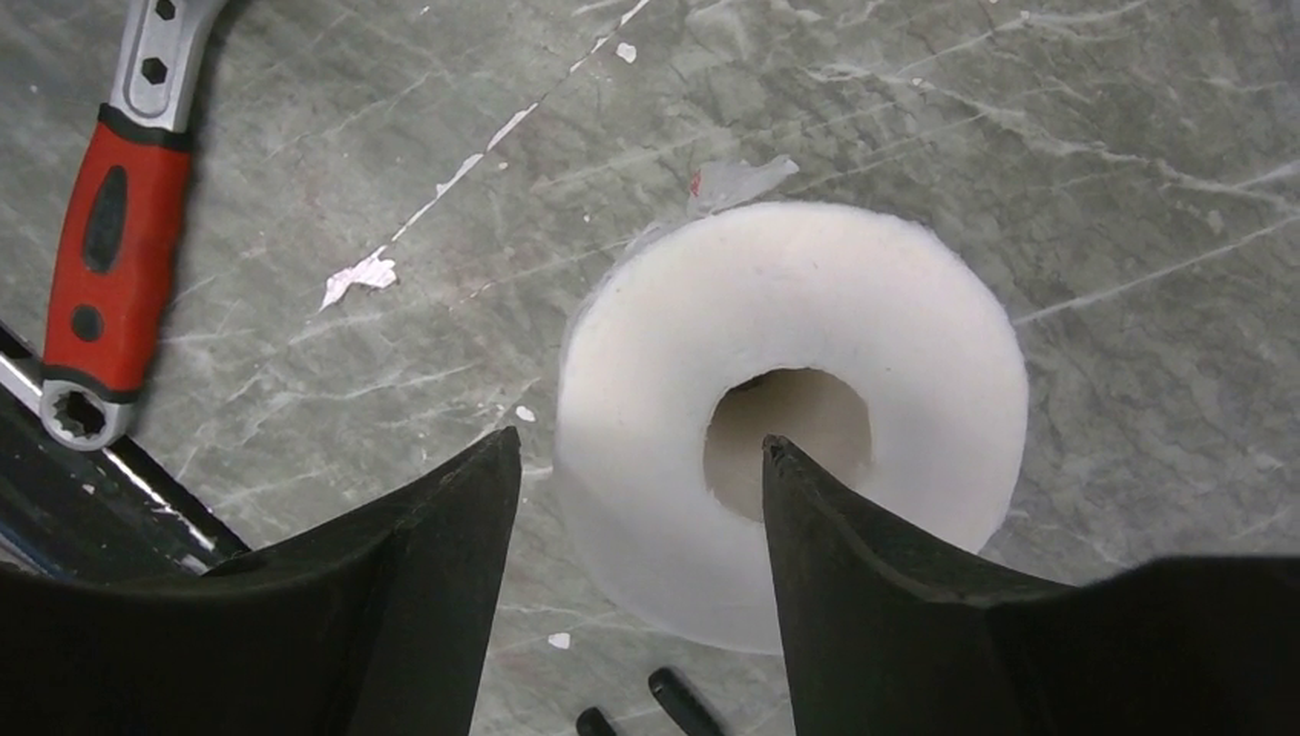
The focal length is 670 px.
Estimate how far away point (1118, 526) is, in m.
0.282
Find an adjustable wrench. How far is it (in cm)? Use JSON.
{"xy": [111, 295], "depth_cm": 24.5}
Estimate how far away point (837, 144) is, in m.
0.246
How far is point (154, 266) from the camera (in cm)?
24.7
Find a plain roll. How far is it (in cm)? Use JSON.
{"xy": [796, 321], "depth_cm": 14.6}
